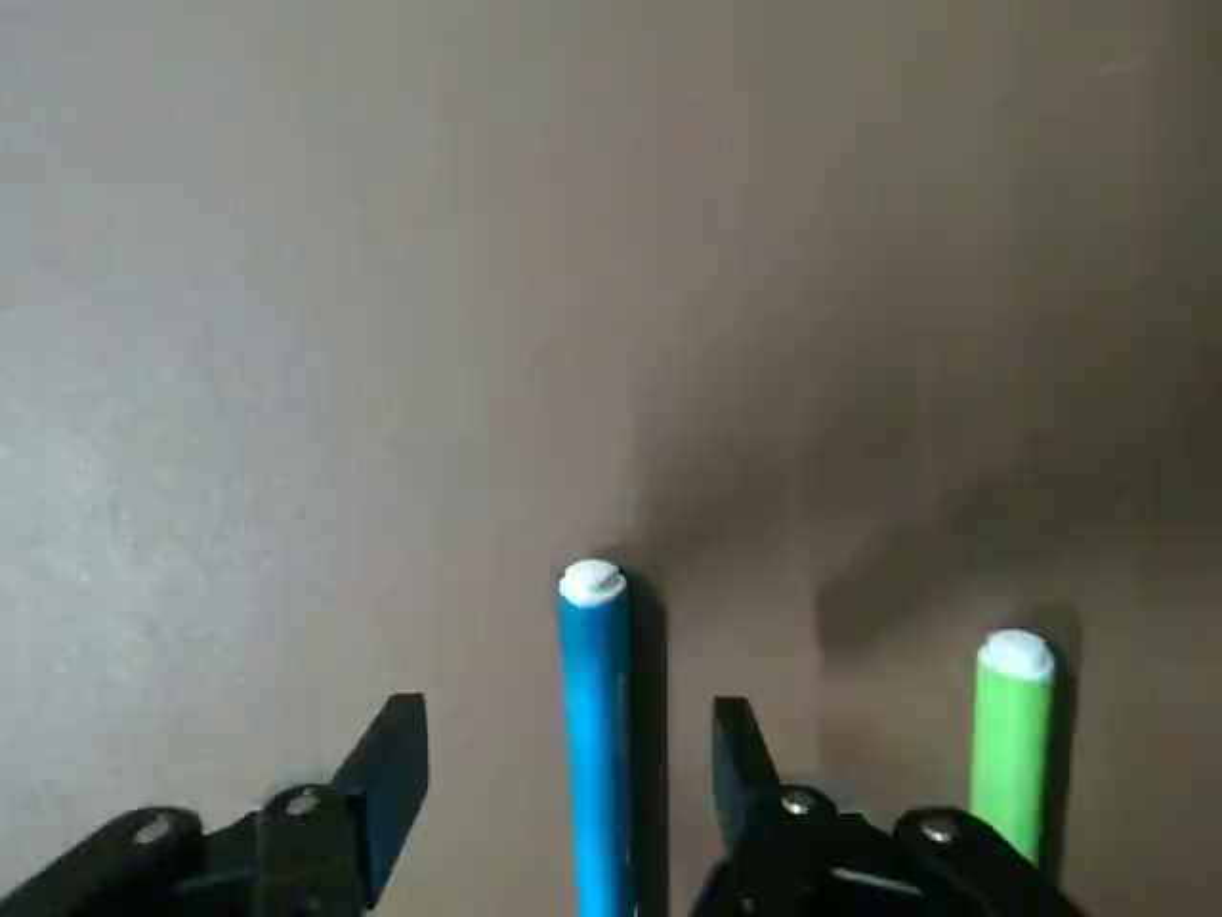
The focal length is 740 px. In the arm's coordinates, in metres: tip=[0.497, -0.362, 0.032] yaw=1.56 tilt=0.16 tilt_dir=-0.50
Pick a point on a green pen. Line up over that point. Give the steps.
Green pen: pixel (1012, 747)
Spot straight below the gripper: (581, 684)
Error right in the picture ≈ 0.098 m
Error up in the picture ≈ -0.013 m
Picture right, in the arm's axes = (cos(yaw), sin(yaw)) = (cos(1.56), sin(1.56)) = (0.011, 1.000)
Picture up, in the arm's axes = (-sin(yaw), cos(yaw)) = (-1.000, 0.011)
Move = error right · picture right + error up · picture up = 0.098 · (0.011, 1.000) + (-0.013) · (-1.000, 0.011) = (0.014, 0.098) m
Goal = tip + move = (0.497, -0.362) + (0.014, 0.098) = (0.511, -0.264) m
Length of the move = √(0.014² + 0.098²) = 0.099 m
Lined up already (within 0.02 m)? 0.099 ≥ 0.02, so no
